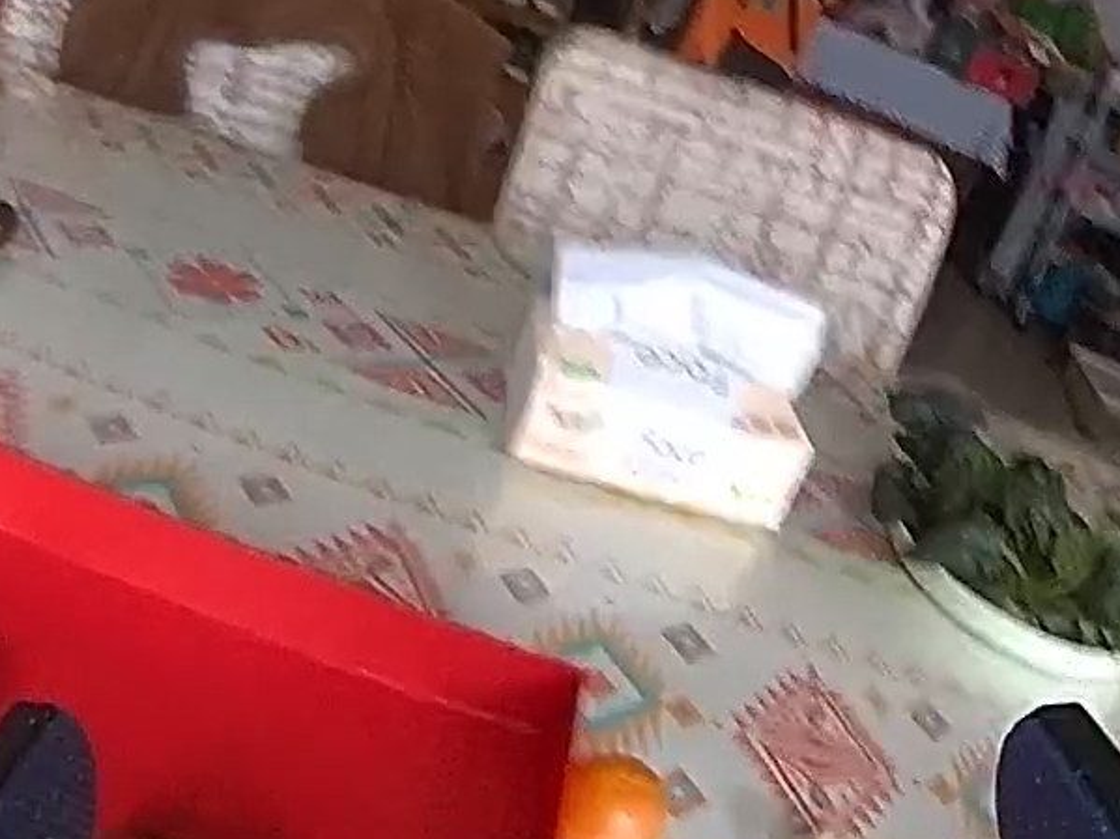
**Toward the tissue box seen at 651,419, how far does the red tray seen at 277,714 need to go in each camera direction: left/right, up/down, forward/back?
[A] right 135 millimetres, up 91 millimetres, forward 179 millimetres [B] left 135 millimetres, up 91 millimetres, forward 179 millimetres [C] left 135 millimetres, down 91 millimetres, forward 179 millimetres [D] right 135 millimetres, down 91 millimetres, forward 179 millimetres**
A

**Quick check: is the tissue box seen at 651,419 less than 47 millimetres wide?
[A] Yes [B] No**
B

